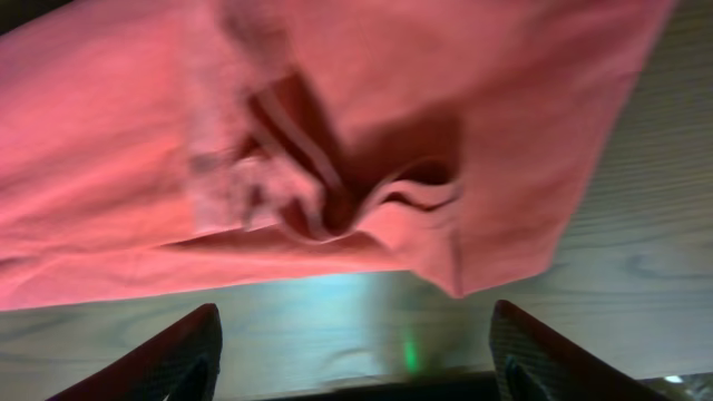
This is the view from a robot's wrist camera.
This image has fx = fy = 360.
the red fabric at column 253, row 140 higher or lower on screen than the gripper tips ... higher
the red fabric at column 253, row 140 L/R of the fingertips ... left
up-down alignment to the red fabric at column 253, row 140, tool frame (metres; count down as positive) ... -0.03
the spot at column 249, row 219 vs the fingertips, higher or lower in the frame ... higher
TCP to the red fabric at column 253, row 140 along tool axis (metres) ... 0.08
